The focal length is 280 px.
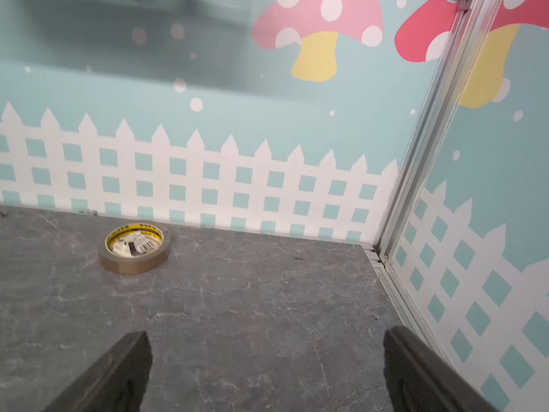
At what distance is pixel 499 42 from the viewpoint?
0.38 meters

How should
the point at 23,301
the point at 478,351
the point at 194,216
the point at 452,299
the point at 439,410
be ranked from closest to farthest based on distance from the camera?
1. the point at 439,410
2. the point at 23,301
3. the point at 478,351
4. the point at 452,299
5. the point at 194,216

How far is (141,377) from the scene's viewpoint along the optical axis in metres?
0.09

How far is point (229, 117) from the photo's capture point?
48.1 cm

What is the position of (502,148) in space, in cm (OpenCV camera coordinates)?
(29.3, -7.0, 36.4)

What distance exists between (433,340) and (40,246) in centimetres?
59.5

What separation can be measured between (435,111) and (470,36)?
0.351 ft

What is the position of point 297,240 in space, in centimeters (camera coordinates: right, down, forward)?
(4.5, 6.2, 55.5)

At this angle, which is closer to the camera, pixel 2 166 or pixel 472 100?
pixel 472 100

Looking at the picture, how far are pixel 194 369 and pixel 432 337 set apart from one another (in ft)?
1.10

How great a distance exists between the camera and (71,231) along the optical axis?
0.45 metres

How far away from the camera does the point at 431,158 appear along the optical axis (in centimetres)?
49.5

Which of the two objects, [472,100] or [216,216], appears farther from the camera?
[216,216]

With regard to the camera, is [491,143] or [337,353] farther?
[491,143]

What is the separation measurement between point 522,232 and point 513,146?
99mm

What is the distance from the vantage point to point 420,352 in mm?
84

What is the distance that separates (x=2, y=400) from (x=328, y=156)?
0.51 metres

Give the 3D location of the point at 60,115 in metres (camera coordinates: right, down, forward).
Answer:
(-0.363, -0.142, 0.453)

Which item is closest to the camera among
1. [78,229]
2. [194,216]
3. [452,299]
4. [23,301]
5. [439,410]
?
[439,410]

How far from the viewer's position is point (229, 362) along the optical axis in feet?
1.06

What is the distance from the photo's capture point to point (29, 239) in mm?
420

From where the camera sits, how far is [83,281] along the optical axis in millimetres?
375

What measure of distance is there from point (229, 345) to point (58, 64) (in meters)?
0.47
